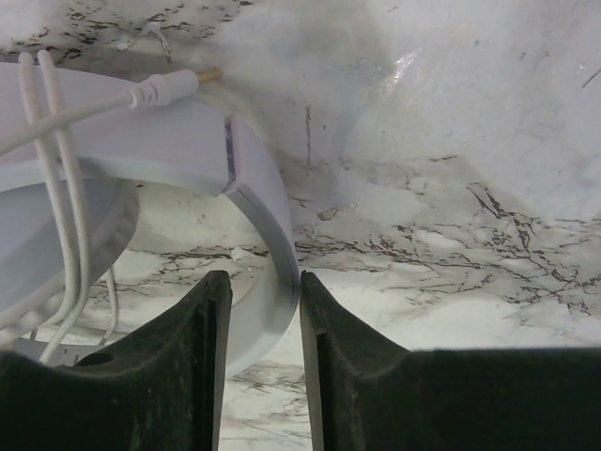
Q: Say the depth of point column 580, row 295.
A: ~17.9 centimeters
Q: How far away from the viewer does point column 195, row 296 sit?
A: ~11.4 centimeters
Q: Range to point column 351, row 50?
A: ~11.3 centimeters
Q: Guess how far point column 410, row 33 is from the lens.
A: ~10.9 centimeters
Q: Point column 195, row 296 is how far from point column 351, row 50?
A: ~8.1 centimeters
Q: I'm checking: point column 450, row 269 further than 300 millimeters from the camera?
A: no
